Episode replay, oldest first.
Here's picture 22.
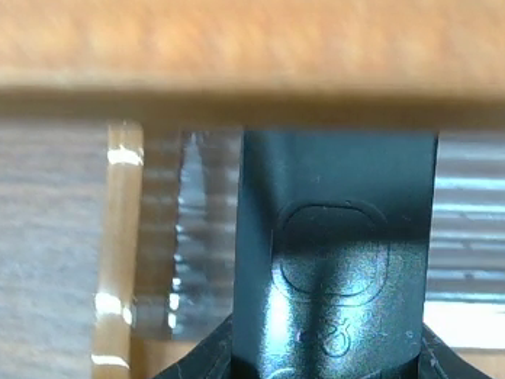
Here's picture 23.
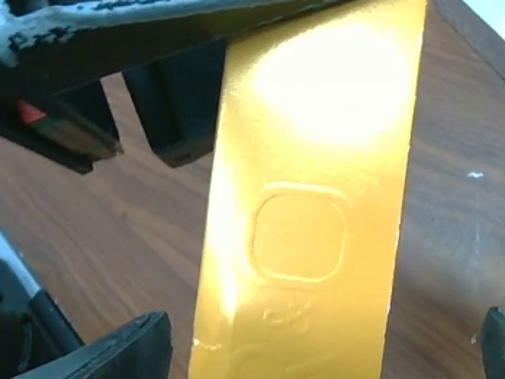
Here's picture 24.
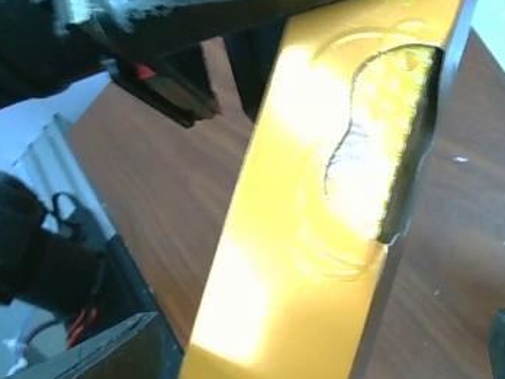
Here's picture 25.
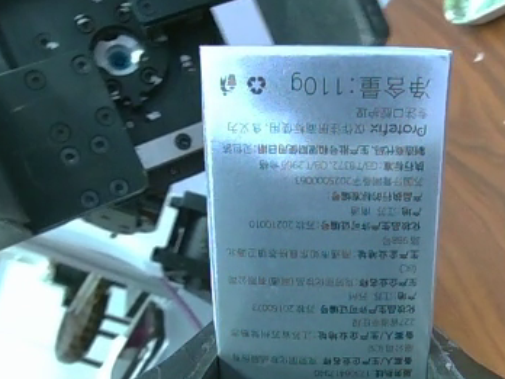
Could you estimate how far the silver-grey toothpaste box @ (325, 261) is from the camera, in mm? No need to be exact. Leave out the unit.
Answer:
104
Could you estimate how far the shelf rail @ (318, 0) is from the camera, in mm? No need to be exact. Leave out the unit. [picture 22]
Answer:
47
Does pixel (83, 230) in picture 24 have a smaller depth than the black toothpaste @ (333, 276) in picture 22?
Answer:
no
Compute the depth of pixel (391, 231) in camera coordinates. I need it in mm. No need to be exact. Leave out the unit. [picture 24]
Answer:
130
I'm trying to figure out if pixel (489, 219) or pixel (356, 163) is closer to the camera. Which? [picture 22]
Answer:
pixel (356, 163)
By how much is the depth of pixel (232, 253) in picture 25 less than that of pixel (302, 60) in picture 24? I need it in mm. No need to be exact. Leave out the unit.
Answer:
36
